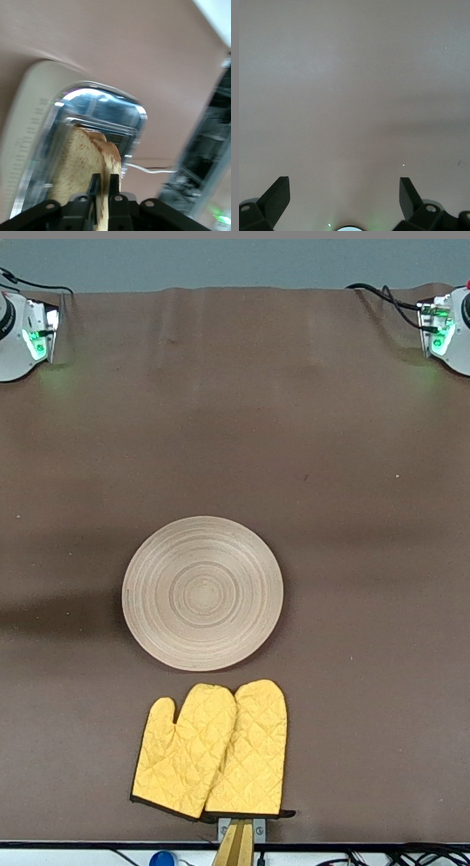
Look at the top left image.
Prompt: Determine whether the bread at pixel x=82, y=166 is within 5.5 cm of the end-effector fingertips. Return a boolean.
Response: true

